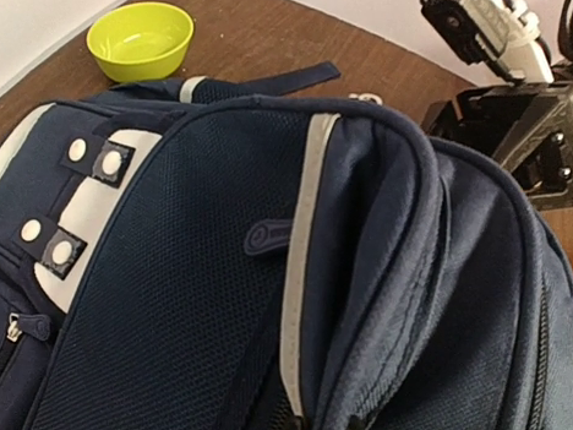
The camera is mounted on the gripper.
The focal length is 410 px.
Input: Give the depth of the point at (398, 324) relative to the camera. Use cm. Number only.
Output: 9.0
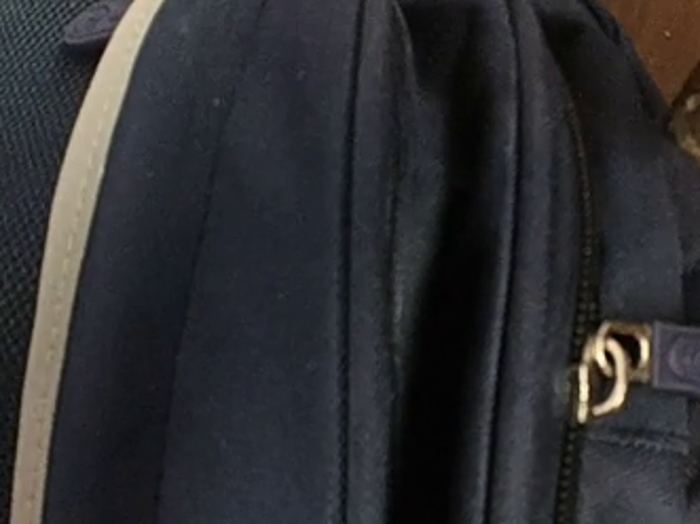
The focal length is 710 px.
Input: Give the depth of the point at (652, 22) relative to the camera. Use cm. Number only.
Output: 25.7
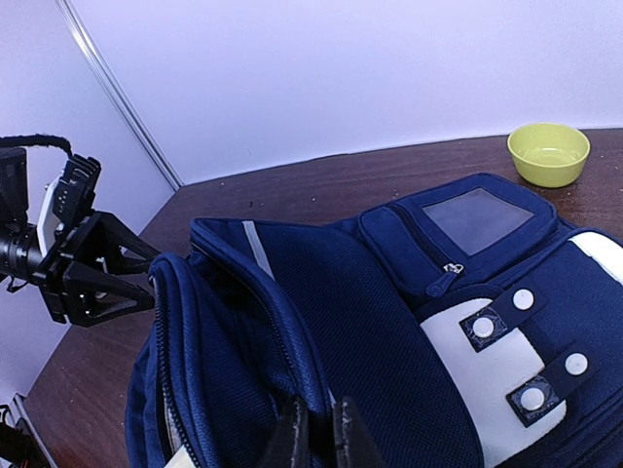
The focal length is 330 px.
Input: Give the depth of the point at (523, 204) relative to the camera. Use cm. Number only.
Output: 26.6
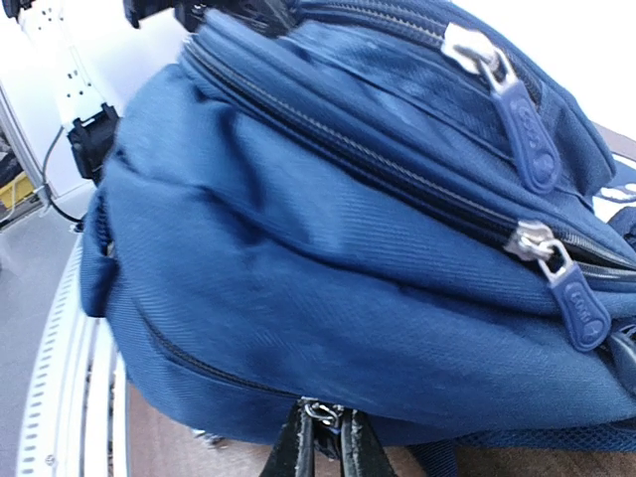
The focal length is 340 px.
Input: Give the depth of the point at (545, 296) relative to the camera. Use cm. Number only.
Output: 7.6
